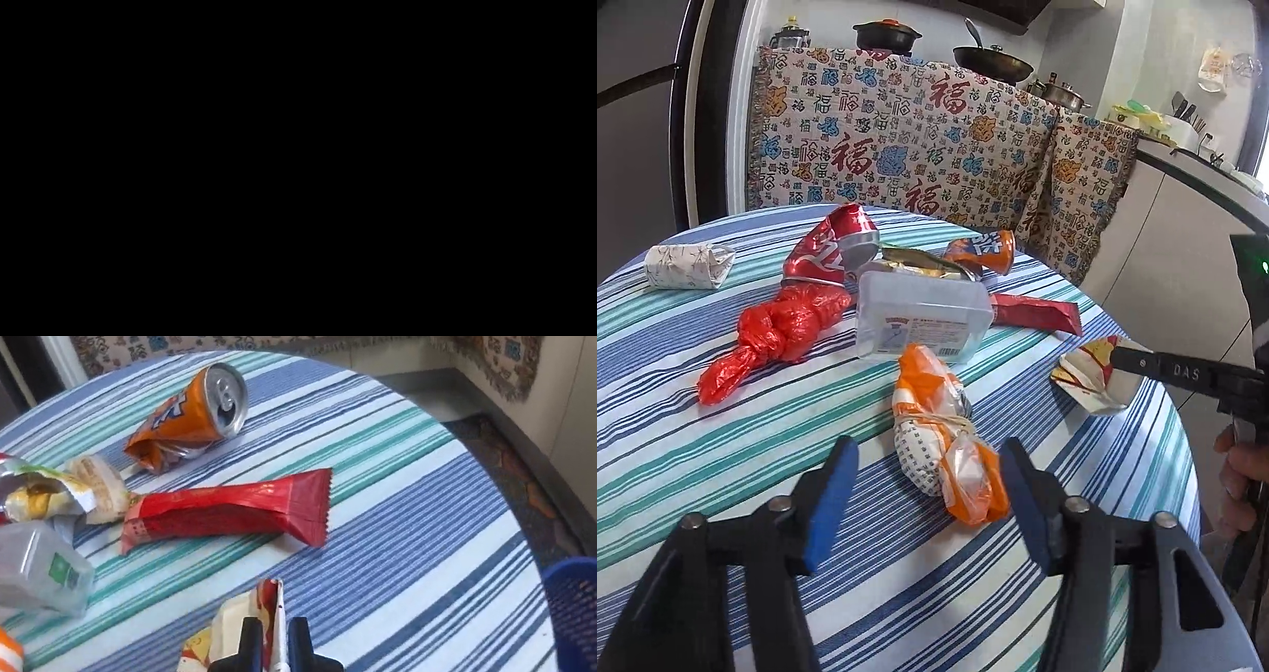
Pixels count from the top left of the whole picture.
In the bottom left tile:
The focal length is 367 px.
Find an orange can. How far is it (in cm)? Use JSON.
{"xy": [191, 415], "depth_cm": 21.7}
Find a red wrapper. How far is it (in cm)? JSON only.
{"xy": [227, 510], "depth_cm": 18.3}
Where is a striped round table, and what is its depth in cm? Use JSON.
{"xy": [423, 498], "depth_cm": 19.8}
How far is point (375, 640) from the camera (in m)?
0.152
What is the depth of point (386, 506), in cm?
19.9
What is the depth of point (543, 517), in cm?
67.0
